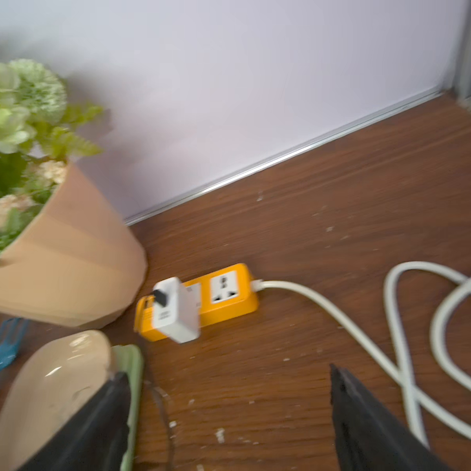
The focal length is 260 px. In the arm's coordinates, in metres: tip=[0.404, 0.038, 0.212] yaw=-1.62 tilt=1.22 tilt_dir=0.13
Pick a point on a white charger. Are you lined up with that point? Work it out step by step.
White charger: pixel (174, 306)
Spot straight below the gripper: (320, 445)
Offset right in the image: about -0.108 m
Offset up in the image: about 0.104 m
Image right, in the arm's axes = (cos(yaw), sin(yaw)) = (cos(-1.62), sin(-1.62)) = (-0.049, -0.999)
Image up, in the arm's axes = (-sin(yaw), cos(yaw)) = (0.999, -0.049)
Move = offset right * image right + offset up * image up = -0.108 * (-0.049, -0.999) + 0.104 * (0.999, -0.049) = (0.109, 0.103) m
Target = tip + move = (0.404, 0.038) + (0.109, 0.103) = (0.513, 0.141) m
Length of the move = sqrt(0.109^2 + 0.103^2) = 0.150 m
Lined up (within 0.02 m)? 0.150 >= 0.02, so no
